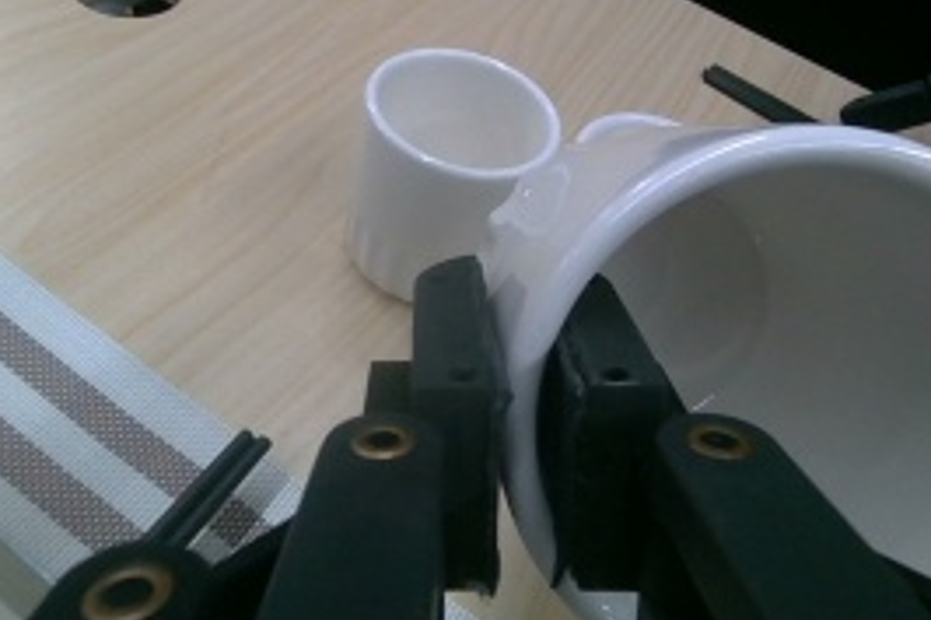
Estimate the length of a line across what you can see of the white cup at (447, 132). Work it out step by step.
True size: about 8.2 cm
Opposite edges: (351, 251), (504, 63)
Apparent size = sqrt((504 - 351)^2 + (251 - 63)^2) = 242 px
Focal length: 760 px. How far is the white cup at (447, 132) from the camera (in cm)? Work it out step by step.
Depth = focal length * true size / apparent size = 760 * 8.2 / 242 = 25.8 cm
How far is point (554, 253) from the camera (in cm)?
9.0
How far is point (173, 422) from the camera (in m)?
0.22
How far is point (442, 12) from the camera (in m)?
0.40
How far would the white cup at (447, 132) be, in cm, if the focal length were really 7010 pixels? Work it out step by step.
Depth = focal length * true size / apparent size = 7010 * 8.2 / 242 = 237.5 cm
